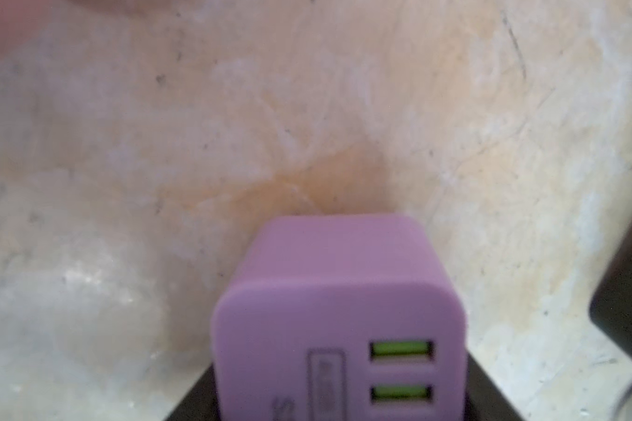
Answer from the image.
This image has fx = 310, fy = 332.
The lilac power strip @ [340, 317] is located 4 centimeters from the end effector's fingertips.
